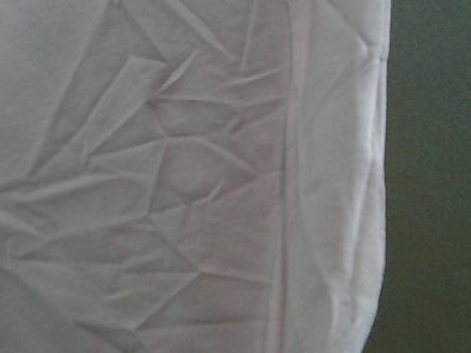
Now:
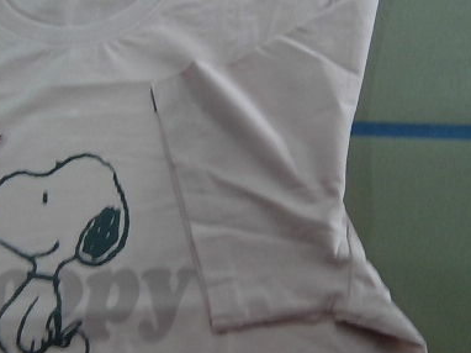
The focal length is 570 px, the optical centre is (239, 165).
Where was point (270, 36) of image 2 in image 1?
out of view
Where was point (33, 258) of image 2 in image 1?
out of view
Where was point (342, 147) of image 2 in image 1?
out of view
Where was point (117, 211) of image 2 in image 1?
out of view
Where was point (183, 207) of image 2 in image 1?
out of view
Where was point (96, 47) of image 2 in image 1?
out of view
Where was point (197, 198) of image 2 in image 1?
out of view
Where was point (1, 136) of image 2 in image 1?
out of view
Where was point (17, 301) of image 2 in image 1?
out of view
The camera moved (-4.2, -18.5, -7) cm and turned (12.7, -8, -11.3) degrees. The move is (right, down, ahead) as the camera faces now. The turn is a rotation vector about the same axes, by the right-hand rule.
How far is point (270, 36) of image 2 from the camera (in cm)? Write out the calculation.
Match in image 1: out of view, so can't triangulate
Depth ~ 40.0 cm
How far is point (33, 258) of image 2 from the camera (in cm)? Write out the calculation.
Match in image 1: out of view, so can't triangulate
Depth ~ 38.1 cm
